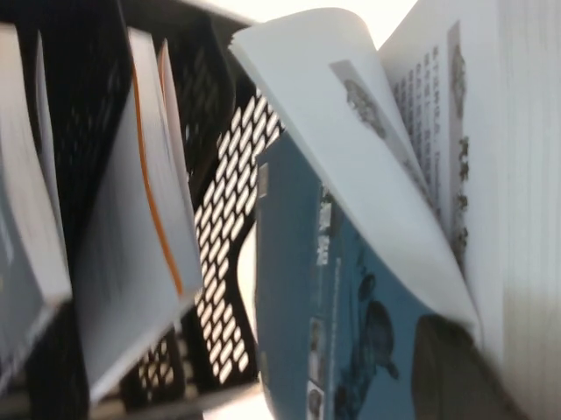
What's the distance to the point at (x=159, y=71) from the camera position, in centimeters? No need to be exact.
Its depth is about 31 cm.
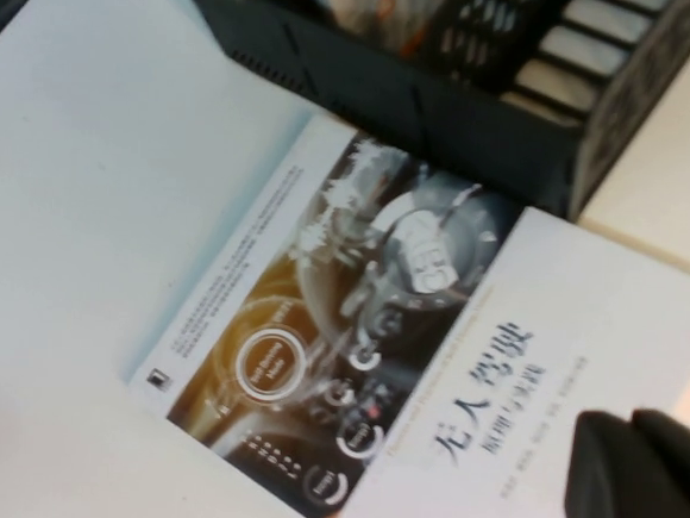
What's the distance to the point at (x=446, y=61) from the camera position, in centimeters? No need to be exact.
Its depth is about 36 cm.
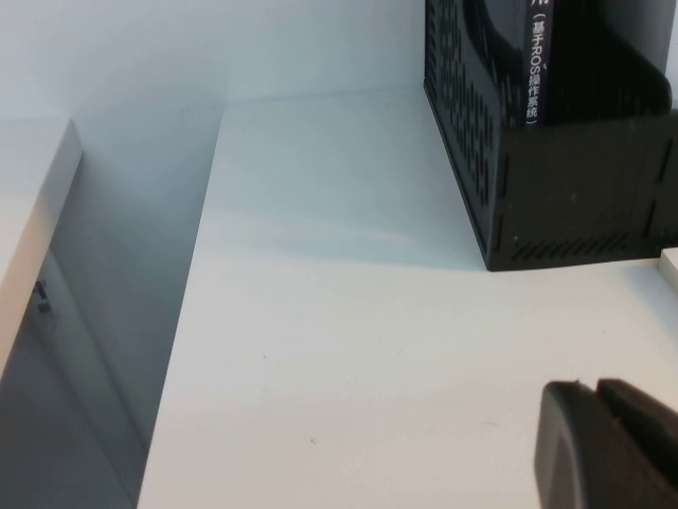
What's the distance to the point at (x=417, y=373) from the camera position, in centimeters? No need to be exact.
Its depth is about 30 cm.
